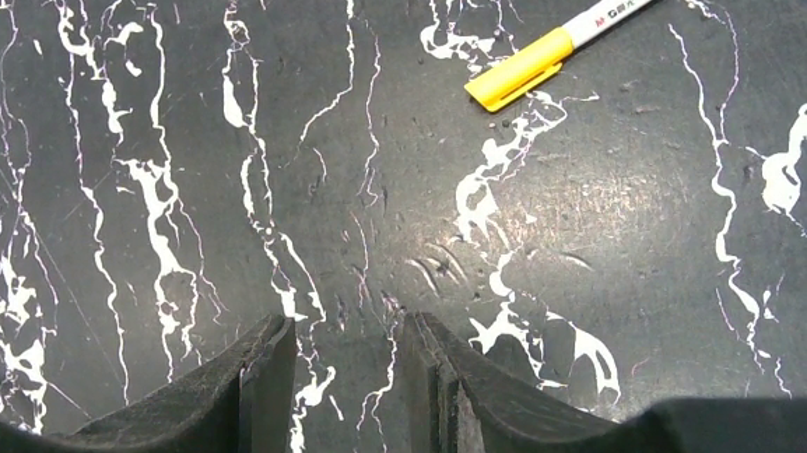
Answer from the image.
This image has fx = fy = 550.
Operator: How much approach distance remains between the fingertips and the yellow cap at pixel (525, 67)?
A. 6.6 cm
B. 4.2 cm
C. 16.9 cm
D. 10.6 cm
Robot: D
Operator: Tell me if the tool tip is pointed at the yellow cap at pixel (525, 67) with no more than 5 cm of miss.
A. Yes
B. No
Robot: B
